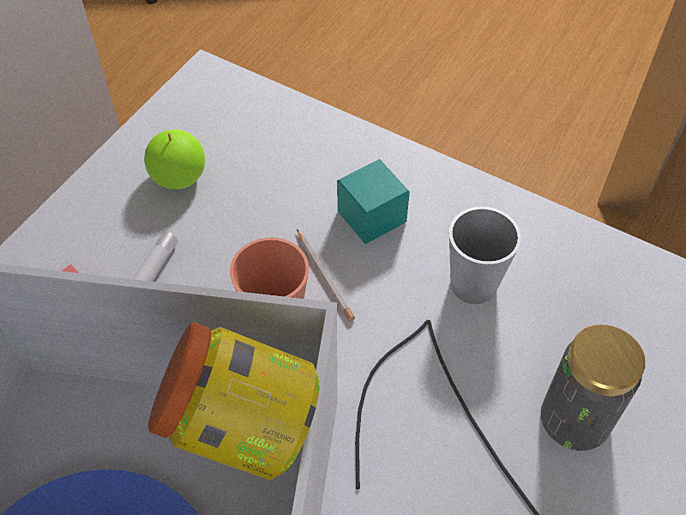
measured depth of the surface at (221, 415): 56.4 cm
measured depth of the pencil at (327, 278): 86.7 cm
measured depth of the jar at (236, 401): 56.6 cm
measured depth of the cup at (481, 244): 85.6 cm
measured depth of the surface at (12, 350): 78.0 cm
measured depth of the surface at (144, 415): 78.6 cm
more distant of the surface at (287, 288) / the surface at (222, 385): the surface at (287, 288)
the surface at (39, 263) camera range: 88.5 cm
